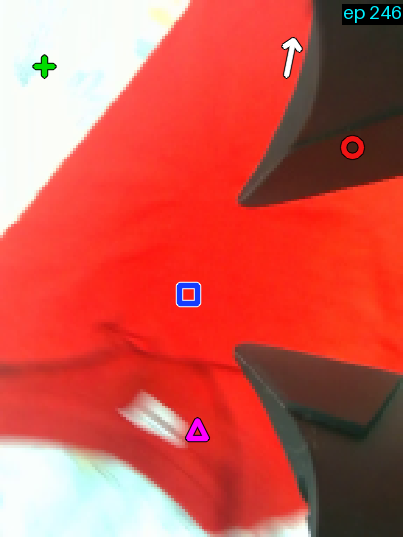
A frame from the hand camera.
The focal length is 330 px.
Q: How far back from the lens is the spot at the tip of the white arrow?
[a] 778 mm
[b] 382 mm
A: b
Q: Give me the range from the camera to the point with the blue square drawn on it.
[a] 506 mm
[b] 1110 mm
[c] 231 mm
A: c
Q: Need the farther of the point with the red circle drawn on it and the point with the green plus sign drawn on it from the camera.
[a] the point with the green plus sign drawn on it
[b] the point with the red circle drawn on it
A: a
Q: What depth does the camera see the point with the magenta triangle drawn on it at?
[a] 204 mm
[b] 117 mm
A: a
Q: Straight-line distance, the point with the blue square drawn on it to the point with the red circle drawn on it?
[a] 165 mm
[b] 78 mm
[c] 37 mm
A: a
